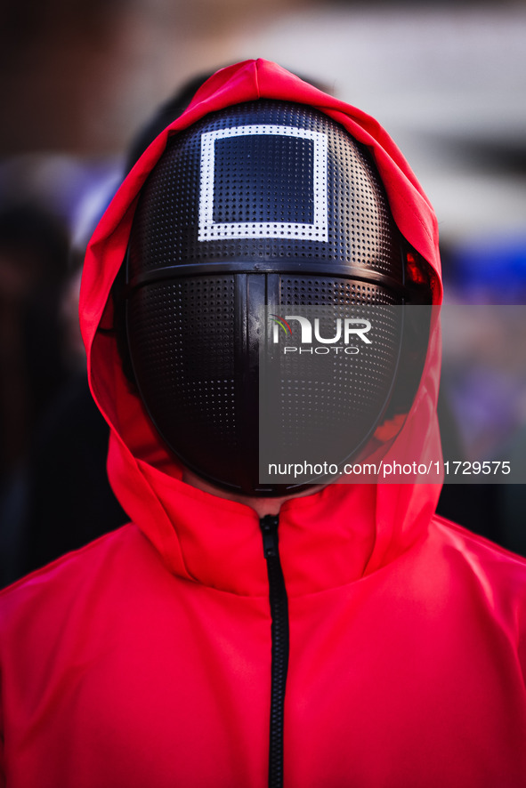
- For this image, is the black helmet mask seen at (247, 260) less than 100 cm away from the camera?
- yes
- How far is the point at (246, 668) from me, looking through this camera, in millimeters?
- I'd say 447 mm.
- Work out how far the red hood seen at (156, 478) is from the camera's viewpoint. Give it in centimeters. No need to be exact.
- Roughly 48 cm.
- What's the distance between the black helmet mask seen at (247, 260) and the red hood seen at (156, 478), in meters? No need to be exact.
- Roughly 0.16 m in a straight line.
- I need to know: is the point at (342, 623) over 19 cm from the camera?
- yes
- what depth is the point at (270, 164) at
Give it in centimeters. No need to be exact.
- Its depth is about 47 cm.
